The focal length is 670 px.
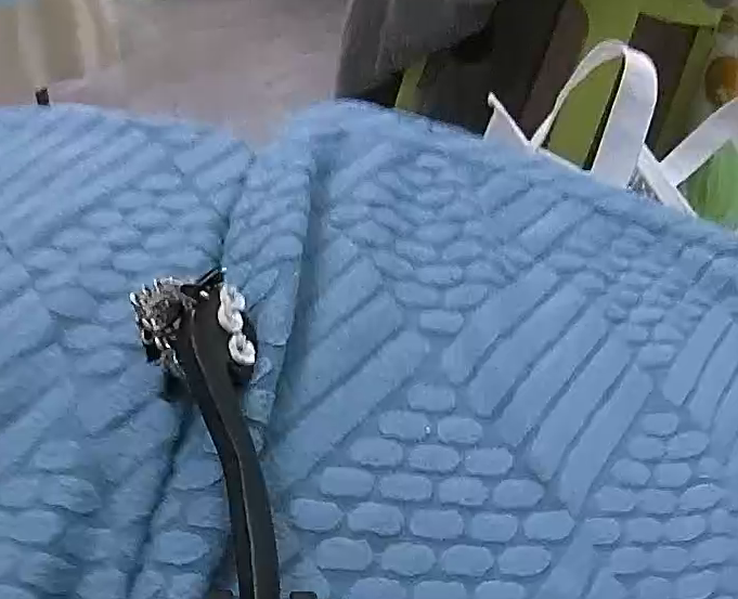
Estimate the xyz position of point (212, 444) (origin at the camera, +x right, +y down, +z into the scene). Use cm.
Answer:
(-3.5, 3.2, 14.4)

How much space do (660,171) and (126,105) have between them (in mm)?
772

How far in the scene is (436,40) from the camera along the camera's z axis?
683mm

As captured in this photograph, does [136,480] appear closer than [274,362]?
Yes

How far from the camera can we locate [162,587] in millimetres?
123

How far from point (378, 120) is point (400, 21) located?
512 millimetres

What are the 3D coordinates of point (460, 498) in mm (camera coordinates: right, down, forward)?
(23, 47, 156)

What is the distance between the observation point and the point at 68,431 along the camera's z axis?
0.145 meters

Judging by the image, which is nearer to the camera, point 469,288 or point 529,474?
point 529,474

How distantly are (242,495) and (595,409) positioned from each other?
109 millimetres

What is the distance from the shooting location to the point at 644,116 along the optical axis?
354 millimetres

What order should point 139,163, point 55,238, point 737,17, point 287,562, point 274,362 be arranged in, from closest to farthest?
point 287,562 → point 274,362 → point 55,238 → point 139,163 → point 737,17

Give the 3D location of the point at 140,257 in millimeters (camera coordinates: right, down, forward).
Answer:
(-66, -14, 185)

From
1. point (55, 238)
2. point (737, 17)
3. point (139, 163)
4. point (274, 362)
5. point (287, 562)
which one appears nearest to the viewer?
point (287, 562)

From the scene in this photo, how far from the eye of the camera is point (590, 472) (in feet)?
0.558

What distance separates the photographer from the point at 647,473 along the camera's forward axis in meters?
0.175

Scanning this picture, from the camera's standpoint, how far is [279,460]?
0.498 ft

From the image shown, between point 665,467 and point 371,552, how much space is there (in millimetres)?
95

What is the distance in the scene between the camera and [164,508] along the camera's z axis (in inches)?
5.26

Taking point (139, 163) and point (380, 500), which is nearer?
point (380, 500)

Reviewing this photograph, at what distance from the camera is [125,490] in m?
0.137

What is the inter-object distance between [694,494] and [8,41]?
79.0 cm

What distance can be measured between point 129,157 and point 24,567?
147 millimetres
